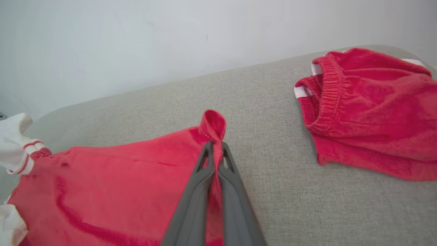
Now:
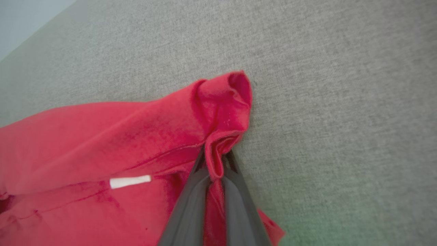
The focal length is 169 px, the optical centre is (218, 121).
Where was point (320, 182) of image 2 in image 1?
out of view
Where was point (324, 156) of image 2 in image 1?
out of view
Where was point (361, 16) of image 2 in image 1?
[330, 204]
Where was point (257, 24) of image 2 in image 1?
[267, 185]
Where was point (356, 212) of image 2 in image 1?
out of view
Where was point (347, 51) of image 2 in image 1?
[319, 228]
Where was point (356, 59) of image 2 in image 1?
[324, 236]
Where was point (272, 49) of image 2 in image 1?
[274, 209]
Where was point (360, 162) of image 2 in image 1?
out of view
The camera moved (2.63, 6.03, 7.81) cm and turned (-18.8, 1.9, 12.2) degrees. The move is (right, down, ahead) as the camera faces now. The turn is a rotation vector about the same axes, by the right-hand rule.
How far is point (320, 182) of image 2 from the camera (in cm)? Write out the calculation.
In image 1: out of view, so can't triangulate
Depth by eye ≈ 7.8 cm
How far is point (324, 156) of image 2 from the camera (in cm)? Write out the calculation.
In image 1: out of view, so can't triangulate
Depth by eye ≈ 8.0 cm
